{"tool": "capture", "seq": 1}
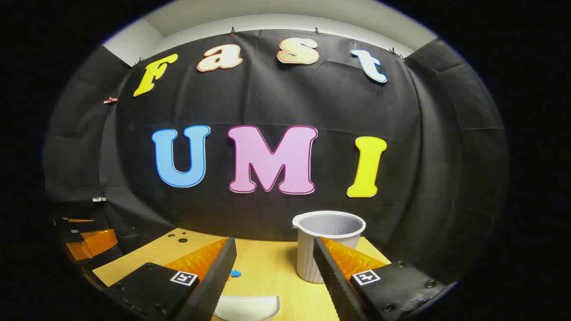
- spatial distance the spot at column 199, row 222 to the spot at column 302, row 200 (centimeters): 48.2
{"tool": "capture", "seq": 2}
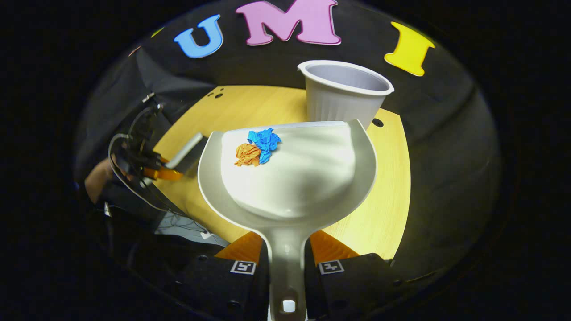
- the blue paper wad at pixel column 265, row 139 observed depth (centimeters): 18.9
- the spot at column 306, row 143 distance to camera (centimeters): 18.6
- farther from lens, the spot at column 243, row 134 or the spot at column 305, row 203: spot at column 243, row 134
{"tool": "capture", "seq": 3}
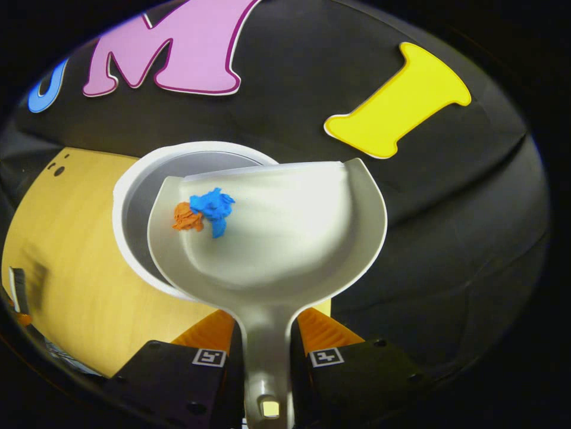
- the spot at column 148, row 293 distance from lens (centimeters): 27.7
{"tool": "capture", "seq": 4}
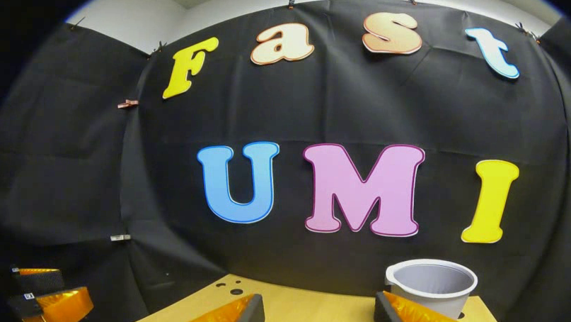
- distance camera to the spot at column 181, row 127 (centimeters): 76.9
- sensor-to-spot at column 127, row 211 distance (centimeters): 75.2
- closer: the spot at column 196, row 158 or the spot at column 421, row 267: spot at column 421, row 267
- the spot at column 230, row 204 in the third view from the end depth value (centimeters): 15.0
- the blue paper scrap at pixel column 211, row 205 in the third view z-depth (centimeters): 16.9
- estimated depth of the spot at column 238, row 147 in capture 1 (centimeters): 56.8
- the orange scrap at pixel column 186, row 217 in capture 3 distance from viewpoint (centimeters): 16.6
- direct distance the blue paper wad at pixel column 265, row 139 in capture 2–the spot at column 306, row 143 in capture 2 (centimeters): 5.5
